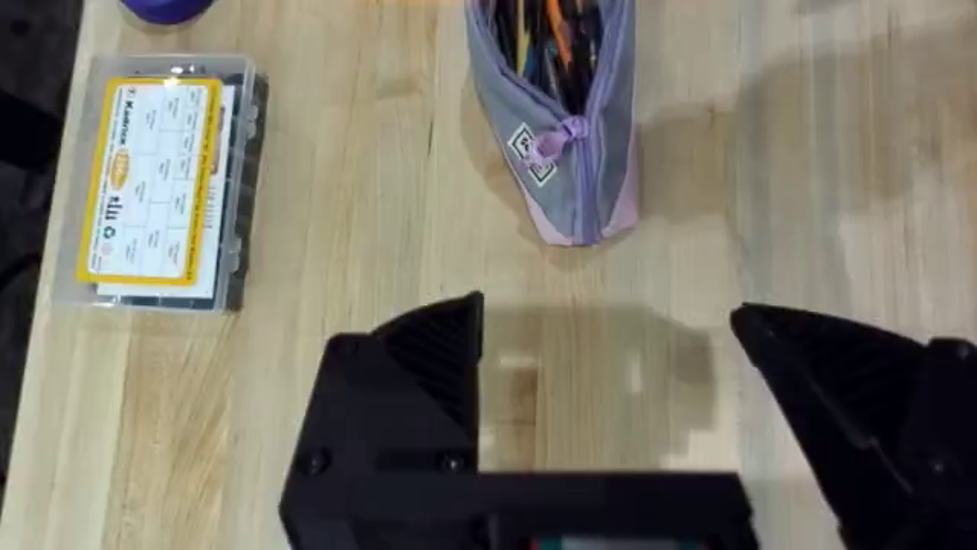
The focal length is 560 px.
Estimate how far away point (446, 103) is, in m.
0.434
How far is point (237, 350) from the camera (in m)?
0.422
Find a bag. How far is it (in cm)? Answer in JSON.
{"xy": [571, 153], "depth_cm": 33.4}
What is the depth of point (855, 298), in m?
0.380
